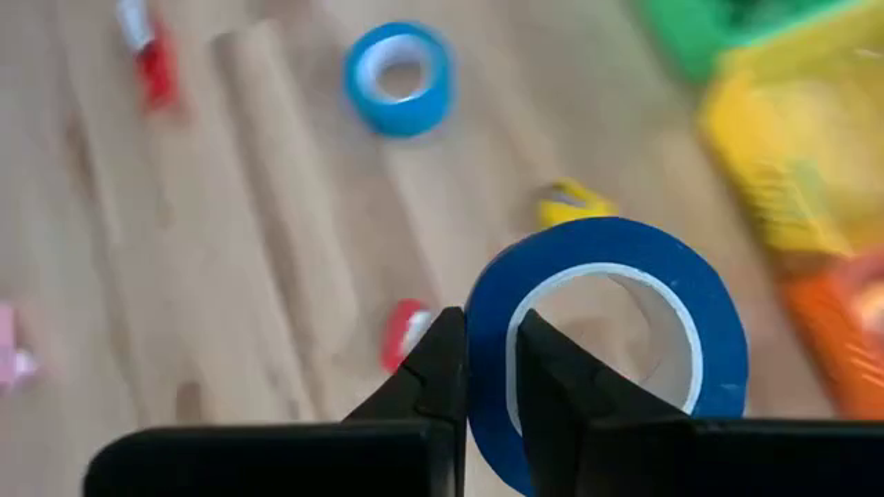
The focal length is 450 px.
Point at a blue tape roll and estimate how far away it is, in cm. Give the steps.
Location: (401, 42)
Edges: (344, 79), (450, 79)
Apparent size = 450 - 344 = 106 px
Actual size ≈ 6.2 cm
Distance from the camera = focal length · actual size / apparent size = 450 · 6.2 / 106 = 26.3 cm
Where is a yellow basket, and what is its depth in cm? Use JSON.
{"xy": [793, 109], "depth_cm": 26.6}
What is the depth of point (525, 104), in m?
0.277
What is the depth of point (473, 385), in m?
0.095
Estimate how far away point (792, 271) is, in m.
0.243
